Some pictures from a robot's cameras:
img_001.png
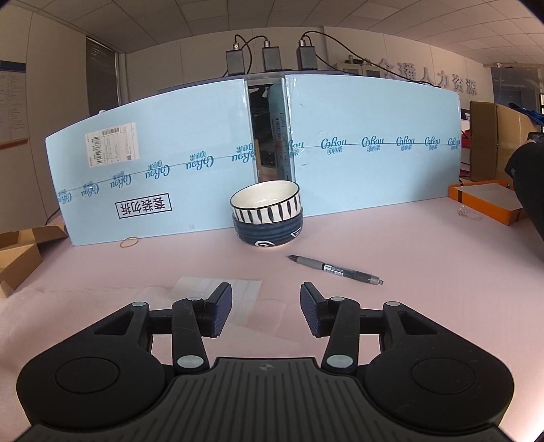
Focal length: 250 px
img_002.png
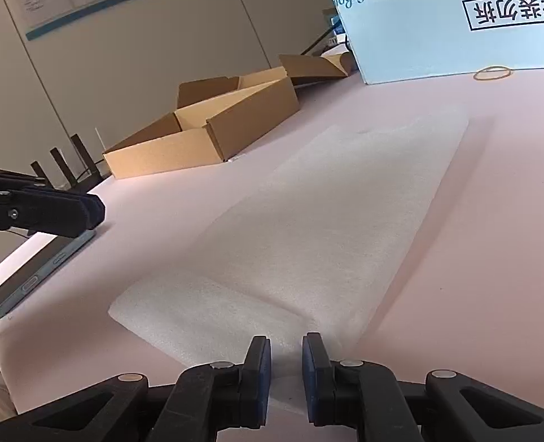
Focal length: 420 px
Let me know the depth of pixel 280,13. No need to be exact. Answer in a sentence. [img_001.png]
The range from the camera to pixel 280,13 is 9 feet.
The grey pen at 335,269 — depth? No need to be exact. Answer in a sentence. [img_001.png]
Relative to the camera, the grey pen at 335,269 sits at a depth of 1 foot.
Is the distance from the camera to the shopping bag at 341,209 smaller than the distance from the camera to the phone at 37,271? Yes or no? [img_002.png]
Yes.
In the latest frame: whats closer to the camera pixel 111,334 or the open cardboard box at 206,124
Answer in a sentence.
Between pixel 111,334 and the open cardboard box at 206,124, the one more in the foreground is pixel 111,334.
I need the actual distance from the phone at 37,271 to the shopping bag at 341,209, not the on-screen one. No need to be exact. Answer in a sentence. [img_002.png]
Between the phone at 37,271 and the shopping bag at 341,209, the distance is 1 foot.
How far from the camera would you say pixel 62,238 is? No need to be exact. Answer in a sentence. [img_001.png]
Measured from the camera, pixel 62,238 is 2 feet away.
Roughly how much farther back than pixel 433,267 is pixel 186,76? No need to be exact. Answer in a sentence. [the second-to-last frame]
From the viewpoint, pixel 186,76 is farther than pixel 433,267 by approximately 10 feet.
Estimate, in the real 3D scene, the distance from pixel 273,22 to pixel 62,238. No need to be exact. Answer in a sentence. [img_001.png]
The estimated distance from pixel 62,238 to pixel 273,22 is 14 feet.
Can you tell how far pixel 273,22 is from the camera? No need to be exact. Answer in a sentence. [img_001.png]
From the lens, pixel 273,22 is about 10 feet away.
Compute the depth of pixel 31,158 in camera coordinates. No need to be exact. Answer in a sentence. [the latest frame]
The depth of pixel 31,158 is 5 feet.
